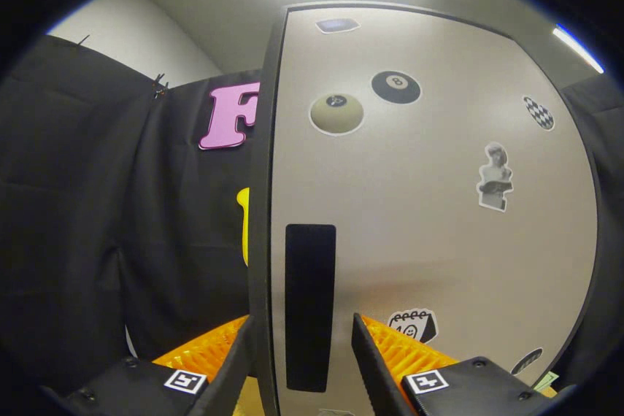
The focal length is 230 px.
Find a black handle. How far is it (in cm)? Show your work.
Pixel: (310, 308)
Opposite edges: (284, 307), (333, 308)
Size in pixels = sqrt((333 - 284)**2 + (308 - 307)**2) = 49 px
Physical size ~ 3.3 cm
Depth = focal length * physical size / size in pixels = 230 * 3.3 / 49 = 15.5 cm
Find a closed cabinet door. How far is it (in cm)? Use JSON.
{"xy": [435, 245], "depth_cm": 14.2}
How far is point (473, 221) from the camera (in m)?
0.137
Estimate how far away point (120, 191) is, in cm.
72.9
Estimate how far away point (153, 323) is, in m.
0.693
